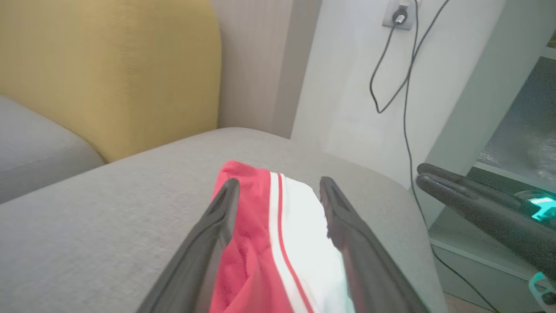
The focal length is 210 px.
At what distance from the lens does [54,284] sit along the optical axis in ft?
0.496

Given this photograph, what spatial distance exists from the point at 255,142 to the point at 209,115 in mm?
233

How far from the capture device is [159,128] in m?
0.496

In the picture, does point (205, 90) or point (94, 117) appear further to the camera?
point (205, 90)

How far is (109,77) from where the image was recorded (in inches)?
15.76

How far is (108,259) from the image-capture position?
7.04 inches

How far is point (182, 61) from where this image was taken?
0.488 meters

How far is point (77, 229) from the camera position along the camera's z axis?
7.91 inches

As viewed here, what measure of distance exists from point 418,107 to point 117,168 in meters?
0.752

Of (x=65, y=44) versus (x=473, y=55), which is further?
(x=473, y=55)

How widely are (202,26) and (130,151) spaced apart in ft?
1.138

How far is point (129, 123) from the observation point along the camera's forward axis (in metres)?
0.446

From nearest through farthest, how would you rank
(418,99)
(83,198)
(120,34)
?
(83,198) < (120,34) < (418,99)

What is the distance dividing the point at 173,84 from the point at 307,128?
48.0 centimetres

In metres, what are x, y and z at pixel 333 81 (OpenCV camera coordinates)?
(0.185, -0.283, 0.705)

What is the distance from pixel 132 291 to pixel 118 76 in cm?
41.2

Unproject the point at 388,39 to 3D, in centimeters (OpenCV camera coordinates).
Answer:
(31.5, -36.0, 59.1)

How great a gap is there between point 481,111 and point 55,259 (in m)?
0.820

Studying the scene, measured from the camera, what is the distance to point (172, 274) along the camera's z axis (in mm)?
63

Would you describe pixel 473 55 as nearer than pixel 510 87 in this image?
No

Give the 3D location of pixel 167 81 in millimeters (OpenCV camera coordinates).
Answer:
(-248, -188, 470)

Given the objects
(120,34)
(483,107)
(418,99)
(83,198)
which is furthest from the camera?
(418,99)

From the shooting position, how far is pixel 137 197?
26.0 cm
